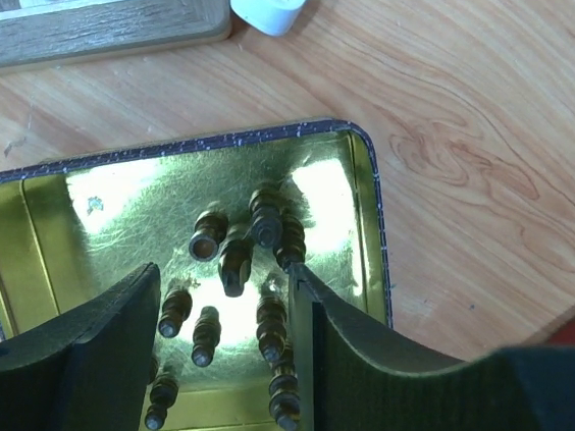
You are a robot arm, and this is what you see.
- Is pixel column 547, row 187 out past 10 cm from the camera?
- yes
